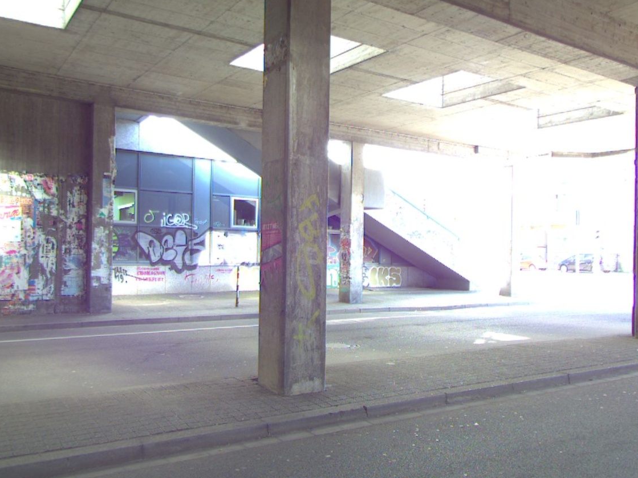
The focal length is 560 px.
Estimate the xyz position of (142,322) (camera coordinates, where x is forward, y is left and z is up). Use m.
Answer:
(10.86, 3.49, -1.58)

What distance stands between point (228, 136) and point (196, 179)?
2617 mm

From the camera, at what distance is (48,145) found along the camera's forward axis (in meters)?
11.6

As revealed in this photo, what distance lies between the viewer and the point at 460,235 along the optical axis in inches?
942

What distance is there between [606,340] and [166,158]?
41.3 feet

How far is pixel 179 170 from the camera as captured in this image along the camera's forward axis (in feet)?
55.4

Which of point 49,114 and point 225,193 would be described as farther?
point 225,193

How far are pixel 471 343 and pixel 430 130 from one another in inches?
378

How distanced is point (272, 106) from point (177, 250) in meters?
12.2

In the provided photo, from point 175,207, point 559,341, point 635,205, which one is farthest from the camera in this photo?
point 175,207

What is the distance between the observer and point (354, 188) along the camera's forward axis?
16145 mm

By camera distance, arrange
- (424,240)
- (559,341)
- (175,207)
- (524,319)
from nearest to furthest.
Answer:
(559,341)
(524,319)
(175,207)
(424,240)

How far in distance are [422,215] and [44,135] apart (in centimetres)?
1280

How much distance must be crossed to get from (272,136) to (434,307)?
10.7m

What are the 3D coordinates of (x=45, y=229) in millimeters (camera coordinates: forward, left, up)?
(11576, 5807, 191)

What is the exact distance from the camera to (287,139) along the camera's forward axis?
5194 mm

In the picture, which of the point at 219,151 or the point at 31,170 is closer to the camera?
the point at 31,170

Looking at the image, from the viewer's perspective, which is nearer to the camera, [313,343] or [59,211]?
[313,343]

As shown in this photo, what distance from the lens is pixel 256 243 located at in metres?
5.55

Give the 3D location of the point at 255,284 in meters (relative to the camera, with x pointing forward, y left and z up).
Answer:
(5.50, 0.63, -0.43)

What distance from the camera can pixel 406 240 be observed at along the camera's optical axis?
20.0 m

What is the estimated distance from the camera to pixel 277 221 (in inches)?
207

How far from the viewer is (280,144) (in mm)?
5190
